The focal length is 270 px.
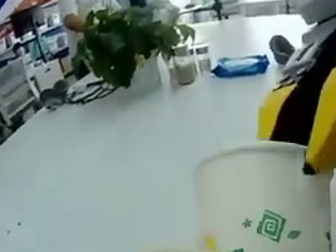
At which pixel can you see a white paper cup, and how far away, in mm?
[267,248], 77 mm

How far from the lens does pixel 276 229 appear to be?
0.079 meters

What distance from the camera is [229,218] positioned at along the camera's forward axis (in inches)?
3.46

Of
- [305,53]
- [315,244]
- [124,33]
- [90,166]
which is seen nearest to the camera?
[315,244]

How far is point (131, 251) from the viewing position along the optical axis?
0.353 meters

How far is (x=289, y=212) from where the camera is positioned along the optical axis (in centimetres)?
8.0

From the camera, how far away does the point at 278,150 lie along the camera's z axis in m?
0.090

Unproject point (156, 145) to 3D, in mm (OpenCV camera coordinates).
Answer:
(-26, 42, 574)

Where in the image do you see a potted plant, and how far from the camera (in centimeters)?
(125, 41), 73.6 centimeters

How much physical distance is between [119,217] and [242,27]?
1418 mm

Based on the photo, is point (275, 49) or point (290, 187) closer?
point (290, 187)

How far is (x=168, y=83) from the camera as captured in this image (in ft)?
2.944

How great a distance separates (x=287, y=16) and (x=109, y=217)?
169.5 cm

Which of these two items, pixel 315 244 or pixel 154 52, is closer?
pixel 315 244

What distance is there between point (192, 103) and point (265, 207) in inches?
24.79

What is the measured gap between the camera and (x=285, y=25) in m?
1.322

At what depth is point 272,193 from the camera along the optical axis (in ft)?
0.275

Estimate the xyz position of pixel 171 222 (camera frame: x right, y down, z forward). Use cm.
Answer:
(-0.1, 14.0, 37.6)

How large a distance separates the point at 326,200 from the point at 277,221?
0.082 feet
